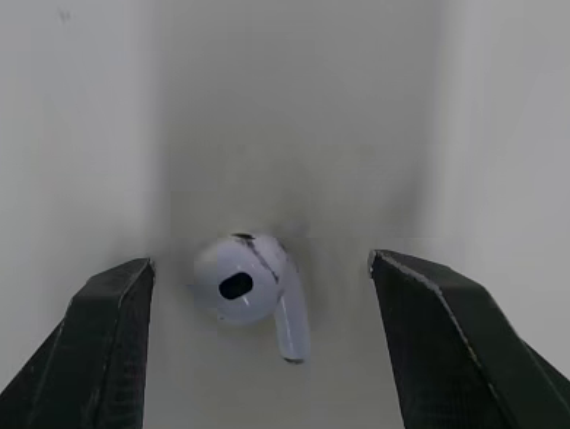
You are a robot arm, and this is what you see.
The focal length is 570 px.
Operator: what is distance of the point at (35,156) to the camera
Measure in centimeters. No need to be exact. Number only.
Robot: 9
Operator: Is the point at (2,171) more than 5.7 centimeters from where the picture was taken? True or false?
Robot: True.
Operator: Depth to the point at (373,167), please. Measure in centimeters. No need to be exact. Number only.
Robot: 10
